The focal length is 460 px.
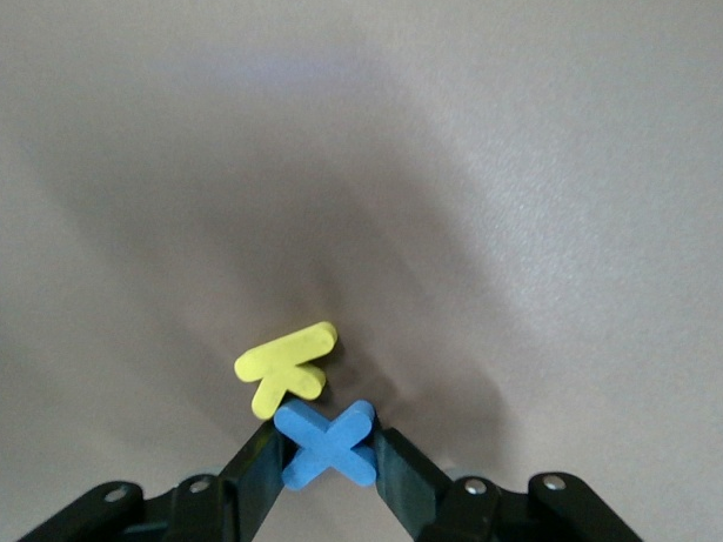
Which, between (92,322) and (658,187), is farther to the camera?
(92,322)

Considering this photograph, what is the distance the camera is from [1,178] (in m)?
0.147

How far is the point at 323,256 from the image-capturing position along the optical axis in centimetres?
14.0

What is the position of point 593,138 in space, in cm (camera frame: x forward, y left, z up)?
(12.7, -6.5, 3.7)

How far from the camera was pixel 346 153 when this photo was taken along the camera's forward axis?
0.135m

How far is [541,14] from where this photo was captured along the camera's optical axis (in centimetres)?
12.5

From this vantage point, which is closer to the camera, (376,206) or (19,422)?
(376,206)

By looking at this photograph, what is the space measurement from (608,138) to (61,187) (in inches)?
6.57

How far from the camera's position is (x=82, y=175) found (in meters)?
0.144

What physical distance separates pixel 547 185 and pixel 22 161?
0.163 metres

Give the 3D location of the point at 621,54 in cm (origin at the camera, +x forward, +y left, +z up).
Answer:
(12.4, -7.1, 5.9)

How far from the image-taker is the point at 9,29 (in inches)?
5.49

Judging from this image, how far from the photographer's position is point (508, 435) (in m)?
0.141

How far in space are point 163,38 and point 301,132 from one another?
50mm

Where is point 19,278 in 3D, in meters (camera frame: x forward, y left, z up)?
(0.152, 0.115, -0.002)

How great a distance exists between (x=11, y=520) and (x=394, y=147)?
19.1cm

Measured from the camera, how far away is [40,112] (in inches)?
5.61

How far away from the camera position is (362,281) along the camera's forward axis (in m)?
0.140

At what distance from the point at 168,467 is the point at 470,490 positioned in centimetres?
10.6

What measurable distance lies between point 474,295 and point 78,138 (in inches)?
5.23
